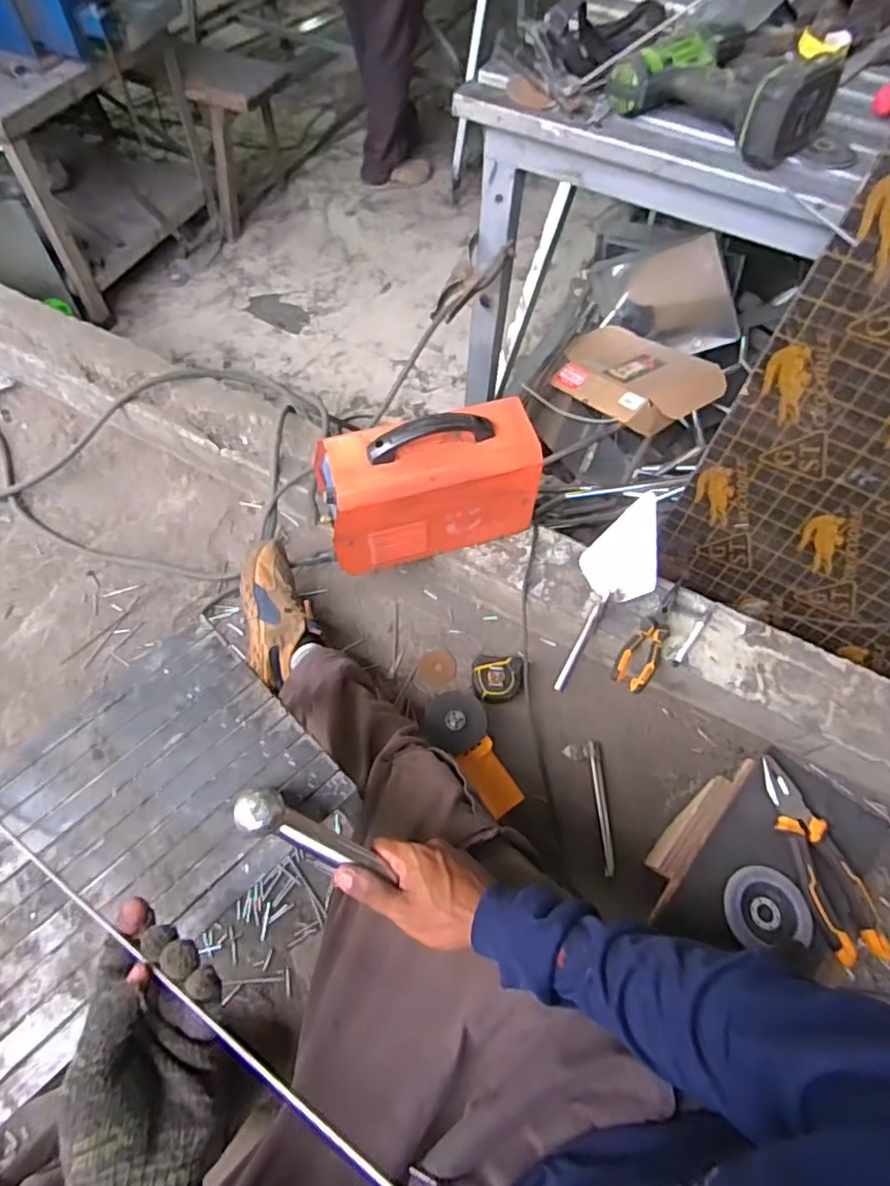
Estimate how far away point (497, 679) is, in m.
0.990
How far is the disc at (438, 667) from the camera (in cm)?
104.5
